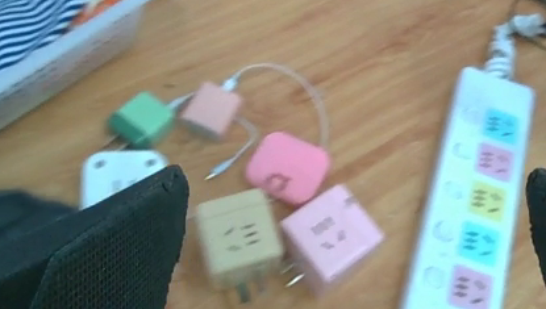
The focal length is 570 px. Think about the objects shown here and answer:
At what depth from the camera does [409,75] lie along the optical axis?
59.2cm

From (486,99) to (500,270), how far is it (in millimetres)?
172

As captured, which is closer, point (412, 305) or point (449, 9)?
point (412, 305)

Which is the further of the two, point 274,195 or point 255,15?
point 255,15

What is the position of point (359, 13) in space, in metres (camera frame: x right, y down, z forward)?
(0.098, -0.159, 0.626)

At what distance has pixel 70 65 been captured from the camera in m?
0.511

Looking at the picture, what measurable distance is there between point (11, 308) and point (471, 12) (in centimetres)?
64.5

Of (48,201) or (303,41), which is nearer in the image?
(48,201)

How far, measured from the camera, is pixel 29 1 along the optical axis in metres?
0.538

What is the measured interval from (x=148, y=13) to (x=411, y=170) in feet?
1.036

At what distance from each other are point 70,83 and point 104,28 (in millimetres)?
96

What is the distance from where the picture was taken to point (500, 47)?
0.582m

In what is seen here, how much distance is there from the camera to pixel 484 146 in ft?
1.711

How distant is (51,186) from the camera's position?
0.515m

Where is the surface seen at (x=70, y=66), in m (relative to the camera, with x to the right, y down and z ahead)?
(-0.173, -0.078, 0.514)

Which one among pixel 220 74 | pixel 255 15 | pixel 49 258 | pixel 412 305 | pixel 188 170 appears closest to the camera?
pixel 49 258

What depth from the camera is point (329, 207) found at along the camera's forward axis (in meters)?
0.456

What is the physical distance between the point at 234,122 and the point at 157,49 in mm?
115

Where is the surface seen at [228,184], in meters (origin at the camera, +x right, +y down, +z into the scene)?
(-0.038, 0.026, 0.524)

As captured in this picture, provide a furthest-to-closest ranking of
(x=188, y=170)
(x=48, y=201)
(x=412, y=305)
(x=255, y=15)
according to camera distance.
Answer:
(x=255, y=15) → (x=188, y=170) → (x=48, y=201) → (x=412, y=305)

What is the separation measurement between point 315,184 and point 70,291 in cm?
41.6

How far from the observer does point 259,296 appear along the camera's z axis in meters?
0.483

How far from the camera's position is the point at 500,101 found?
54.6 cm
